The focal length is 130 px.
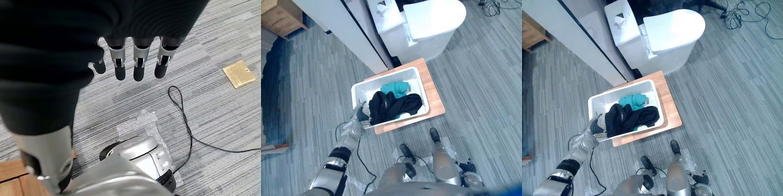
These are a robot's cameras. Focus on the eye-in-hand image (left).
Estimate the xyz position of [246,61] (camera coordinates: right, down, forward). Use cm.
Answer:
(59.0, -18.5, 67.3)

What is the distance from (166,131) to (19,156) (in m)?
0.69

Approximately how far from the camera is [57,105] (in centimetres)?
6.3

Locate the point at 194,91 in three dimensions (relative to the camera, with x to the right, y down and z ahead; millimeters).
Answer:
(310, -30, 637)

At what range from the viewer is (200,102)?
620 mm

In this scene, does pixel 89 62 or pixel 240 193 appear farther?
pixel 240 193

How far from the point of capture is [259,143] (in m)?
0.56

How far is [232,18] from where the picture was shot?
75.4cm

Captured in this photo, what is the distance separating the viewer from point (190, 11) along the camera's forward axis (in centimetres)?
6.7

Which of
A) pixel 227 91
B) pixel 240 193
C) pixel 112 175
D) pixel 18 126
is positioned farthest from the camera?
pixel 227 91

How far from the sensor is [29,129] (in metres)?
0.07

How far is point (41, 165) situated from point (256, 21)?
1.13 m

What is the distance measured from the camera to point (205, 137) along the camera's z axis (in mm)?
574

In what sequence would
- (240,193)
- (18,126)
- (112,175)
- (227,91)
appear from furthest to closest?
(227,91) → (240,193) → (112,175) → (18,126)

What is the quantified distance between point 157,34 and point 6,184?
0.38 metres

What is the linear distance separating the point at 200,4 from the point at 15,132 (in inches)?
4.76

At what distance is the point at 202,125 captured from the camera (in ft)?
1.93

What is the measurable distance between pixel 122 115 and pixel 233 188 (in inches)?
21.65

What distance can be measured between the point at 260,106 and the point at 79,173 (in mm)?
878

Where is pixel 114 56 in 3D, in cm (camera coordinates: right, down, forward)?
(-1.8, -4.8, 15.1)

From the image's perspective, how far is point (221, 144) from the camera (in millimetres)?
563

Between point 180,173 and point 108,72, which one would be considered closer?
point 180,173

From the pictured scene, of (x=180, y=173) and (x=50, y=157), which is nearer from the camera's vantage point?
(x=50, y=157)
